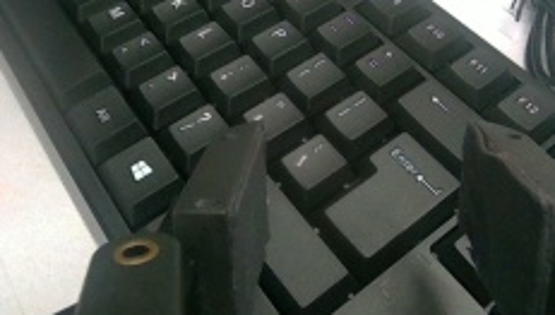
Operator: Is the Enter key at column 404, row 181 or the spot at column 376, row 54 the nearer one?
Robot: the Enter key at column 404, row 181
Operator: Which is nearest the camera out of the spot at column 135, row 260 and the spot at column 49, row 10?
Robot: the spot at column 135, row 260
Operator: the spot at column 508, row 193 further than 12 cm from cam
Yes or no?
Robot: no
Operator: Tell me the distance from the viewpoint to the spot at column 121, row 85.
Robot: around 16.7 cm
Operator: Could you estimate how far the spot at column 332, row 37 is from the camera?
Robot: around 16.4 cm
